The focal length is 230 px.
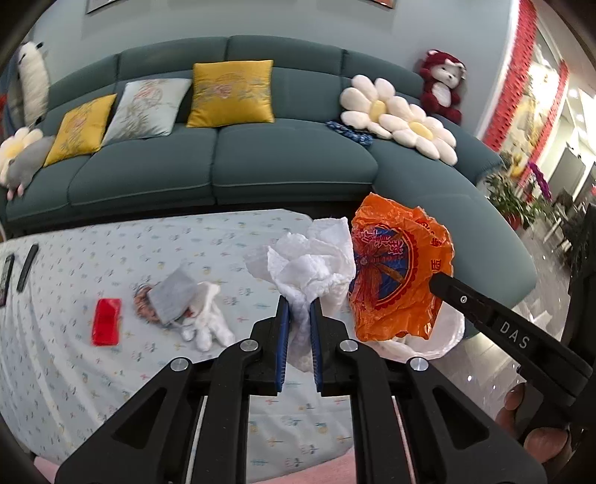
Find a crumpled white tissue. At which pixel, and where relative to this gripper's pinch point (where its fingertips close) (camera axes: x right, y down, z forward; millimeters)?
(311, 266), offset (7, -21, -8)

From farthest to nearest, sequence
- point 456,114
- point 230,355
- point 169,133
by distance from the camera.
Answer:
point 456,114
point 169,133
point 230,355

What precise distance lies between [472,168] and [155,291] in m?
1.619

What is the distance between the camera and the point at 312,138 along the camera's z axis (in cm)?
94.2

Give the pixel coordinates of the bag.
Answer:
(397, 276)

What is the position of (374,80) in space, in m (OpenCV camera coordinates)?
(0.505, -1.074, 1.186)

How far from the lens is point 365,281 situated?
0.176m

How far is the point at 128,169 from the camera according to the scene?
68.1 cm

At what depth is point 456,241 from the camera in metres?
0.620

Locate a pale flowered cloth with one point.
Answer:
(93, 372)

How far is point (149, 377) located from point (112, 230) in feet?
1.178

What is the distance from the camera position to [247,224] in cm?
48.8

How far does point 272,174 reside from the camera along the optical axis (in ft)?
2.706

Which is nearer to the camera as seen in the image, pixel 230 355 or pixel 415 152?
pixel 230 355

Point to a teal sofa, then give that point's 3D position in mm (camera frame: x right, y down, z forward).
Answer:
[224, 164], at (-276, -286, 781)

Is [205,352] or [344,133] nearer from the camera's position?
[205,352]

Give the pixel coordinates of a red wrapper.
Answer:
(107, 322)

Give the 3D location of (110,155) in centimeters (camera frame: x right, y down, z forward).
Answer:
(-83.6, -38.4, 70.7)

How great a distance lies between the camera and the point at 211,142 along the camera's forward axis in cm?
86.4

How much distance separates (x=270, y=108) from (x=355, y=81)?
0.589 m

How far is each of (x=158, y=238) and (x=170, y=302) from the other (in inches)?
6.86

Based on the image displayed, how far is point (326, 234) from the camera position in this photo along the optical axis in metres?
0.145
